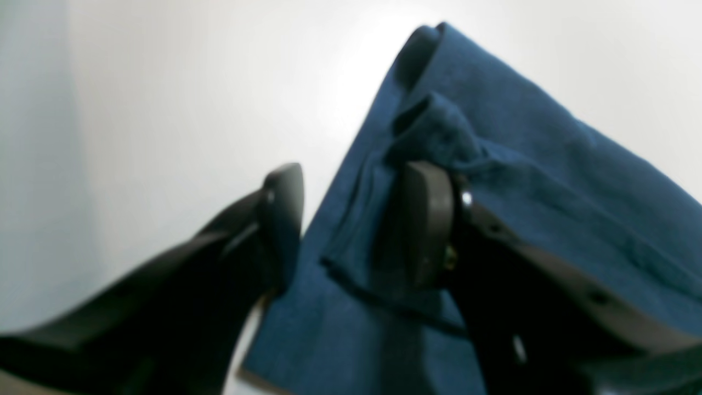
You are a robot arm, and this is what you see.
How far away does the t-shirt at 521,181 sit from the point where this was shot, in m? approx. 0.129 m
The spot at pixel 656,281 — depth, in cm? approx. 13.4 cm
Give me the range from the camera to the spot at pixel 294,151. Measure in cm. approx. 12.5 cm
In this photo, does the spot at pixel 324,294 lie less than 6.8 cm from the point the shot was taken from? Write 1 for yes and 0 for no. 0
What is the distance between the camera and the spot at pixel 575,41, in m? approx. 0.152 m
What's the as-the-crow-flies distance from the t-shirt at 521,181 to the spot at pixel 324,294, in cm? approx. 9.6 cm
